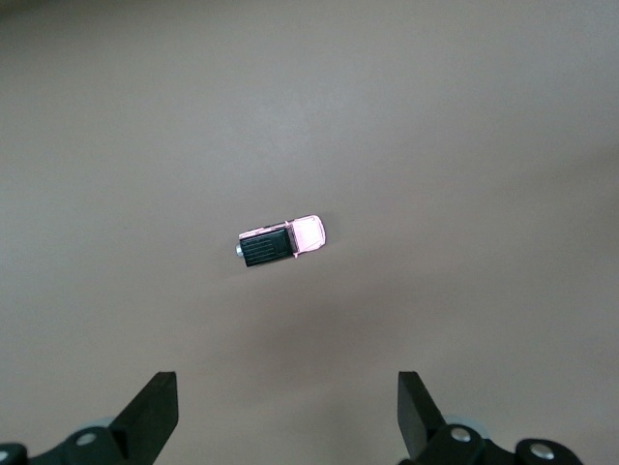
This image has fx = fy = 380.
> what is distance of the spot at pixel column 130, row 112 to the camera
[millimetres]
~555 millimetres
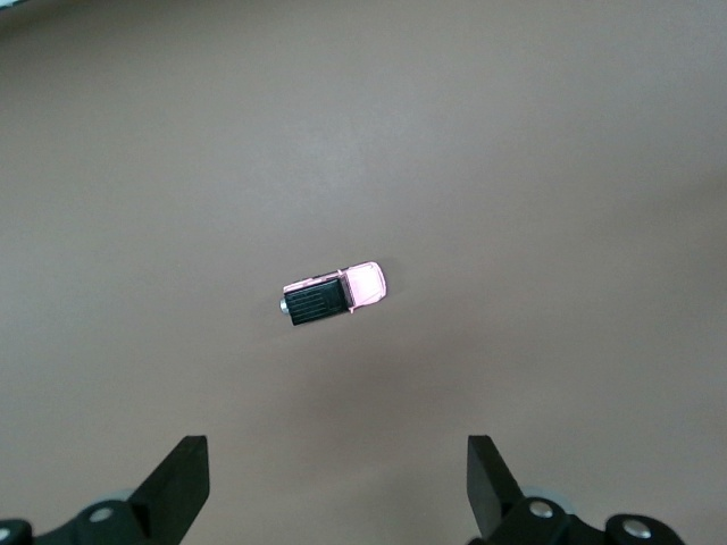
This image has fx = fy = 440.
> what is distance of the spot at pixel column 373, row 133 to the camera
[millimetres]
~550 millimetres
